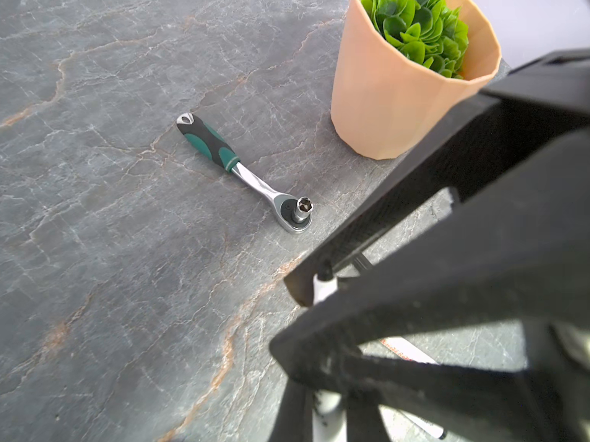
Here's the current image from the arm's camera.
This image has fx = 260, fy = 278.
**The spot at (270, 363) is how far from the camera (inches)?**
8.1 inches

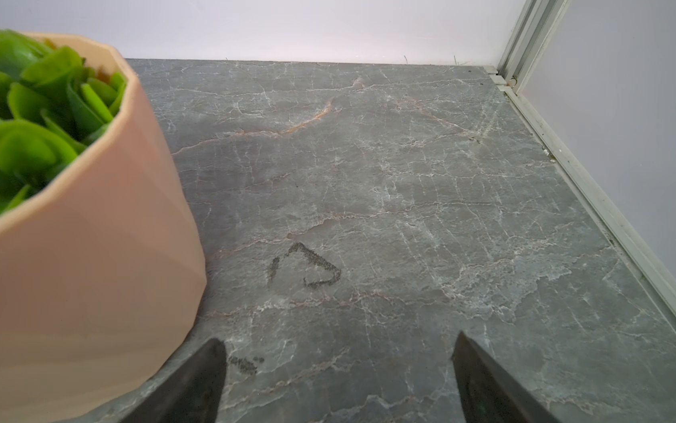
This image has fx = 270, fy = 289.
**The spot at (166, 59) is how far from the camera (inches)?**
14.5 inches

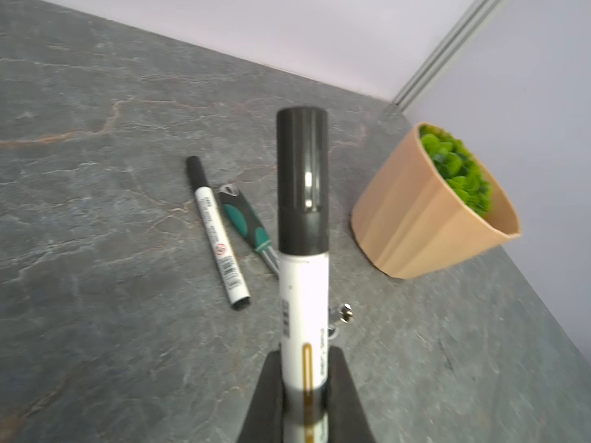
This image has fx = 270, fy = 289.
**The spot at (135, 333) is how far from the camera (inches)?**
6.8 inches

